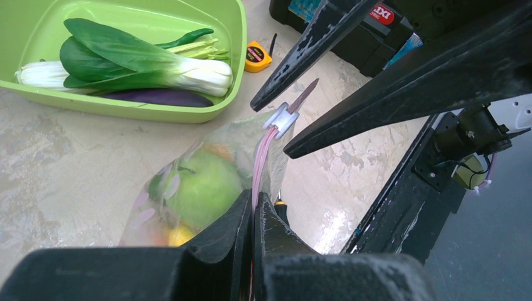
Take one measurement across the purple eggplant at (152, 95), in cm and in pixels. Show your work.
Real span ≈ 14.5 cm
Edges: (111, 92), (210, 100)
Apparent span = √((210 − 111)² + (100 − 92)²) = 99 px
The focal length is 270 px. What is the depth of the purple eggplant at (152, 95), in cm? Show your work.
Depth = focal length × real span / apparent span = 270 × 14.5 / 99 = 39.5 cm
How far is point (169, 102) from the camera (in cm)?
41.3
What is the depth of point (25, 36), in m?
0.427
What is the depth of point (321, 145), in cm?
10.6
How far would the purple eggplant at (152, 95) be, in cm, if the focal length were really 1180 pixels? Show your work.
Depth = focal length × real span / apparent span = 1180 × 14.5 / 99 = 172.8 cm
